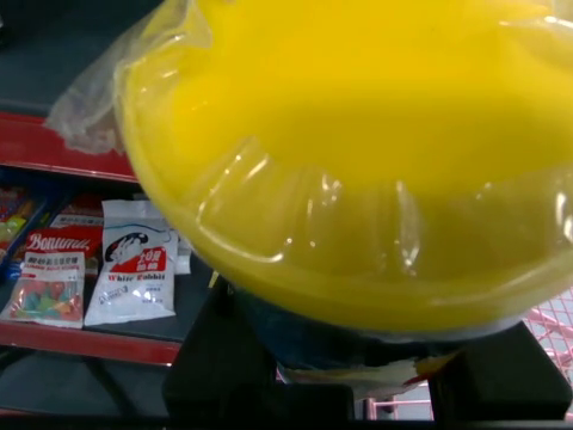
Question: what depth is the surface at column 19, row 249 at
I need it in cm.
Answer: 69.6 cm.

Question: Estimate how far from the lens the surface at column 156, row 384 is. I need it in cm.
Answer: 95.1 cm.

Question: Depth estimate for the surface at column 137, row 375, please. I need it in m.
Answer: 0.959 m.

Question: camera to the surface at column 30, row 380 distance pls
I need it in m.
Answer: 0.956 m.

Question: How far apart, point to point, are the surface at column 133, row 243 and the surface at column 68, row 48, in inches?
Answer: 14.6 in.

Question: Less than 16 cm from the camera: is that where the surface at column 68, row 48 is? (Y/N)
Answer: N.

